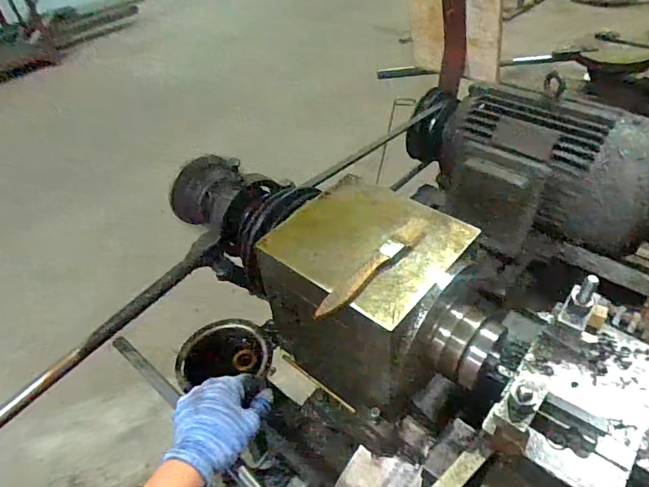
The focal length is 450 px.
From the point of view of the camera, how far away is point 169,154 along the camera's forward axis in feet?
2.886

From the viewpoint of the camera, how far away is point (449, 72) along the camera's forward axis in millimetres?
900

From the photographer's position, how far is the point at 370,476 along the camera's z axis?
0.553m

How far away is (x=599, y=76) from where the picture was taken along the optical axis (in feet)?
3.979

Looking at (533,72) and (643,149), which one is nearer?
(643,149)

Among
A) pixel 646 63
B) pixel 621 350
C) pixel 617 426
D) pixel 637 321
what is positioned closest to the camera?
pixel 617 426

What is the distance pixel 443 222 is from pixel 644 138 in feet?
1.020

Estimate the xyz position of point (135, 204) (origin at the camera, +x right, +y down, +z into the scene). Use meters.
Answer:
(-0.332, -0.068, 0.809)

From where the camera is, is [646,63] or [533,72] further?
[533,72]

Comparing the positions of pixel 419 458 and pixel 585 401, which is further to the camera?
pixel 419 458

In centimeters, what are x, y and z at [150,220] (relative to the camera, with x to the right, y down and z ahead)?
(-32.3, -4.3, 85.4)

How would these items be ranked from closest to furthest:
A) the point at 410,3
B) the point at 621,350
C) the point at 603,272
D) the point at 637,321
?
the point at 621,350 → the point at 637,321 → the point at 603,272 → the point at 410,3

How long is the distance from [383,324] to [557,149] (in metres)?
0.394

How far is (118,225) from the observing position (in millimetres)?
776

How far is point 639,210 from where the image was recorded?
55.3 centimetres

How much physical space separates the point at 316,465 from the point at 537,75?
119.9 cm

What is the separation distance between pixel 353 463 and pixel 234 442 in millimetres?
191

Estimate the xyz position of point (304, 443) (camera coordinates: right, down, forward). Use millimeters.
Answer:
(-27, 282, 643)

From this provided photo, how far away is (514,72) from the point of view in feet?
4.317

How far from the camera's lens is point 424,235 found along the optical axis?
0.448 m

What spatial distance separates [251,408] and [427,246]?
0.245 m

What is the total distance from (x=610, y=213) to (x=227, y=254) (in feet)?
1.624

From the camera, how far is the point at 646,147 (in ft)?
1.788
